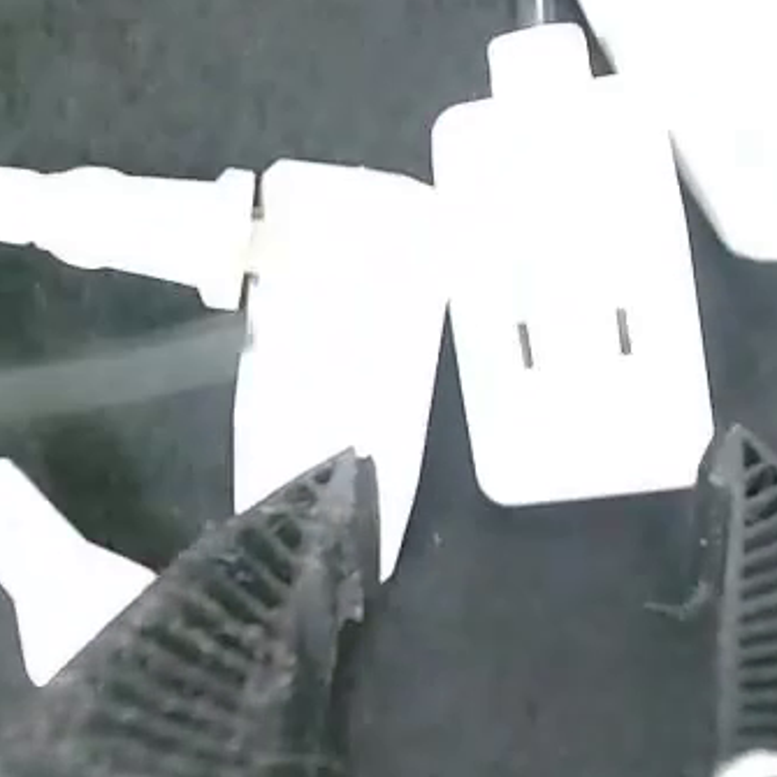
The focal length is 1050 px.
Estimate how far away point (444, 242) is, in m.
0.128
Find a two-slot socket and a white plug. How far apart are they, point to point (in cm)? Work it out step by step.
Two-slot socket: pixel (622, 316), depth: about 12.7 cm
White plug: pixel (576, 323), depth: about 12.7 cm
Offset across the image: about 0.6 cm
Depth offset = 12.7 - 12.7 = 0.0 cm
Distance = sqrt(offset across the image^2 + depth offset^2) = sqrt(0.6^2 + 0.0^2) = 0.6 cm
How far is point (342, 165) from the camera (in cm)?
13.8
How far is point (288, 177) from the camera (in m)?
0.124
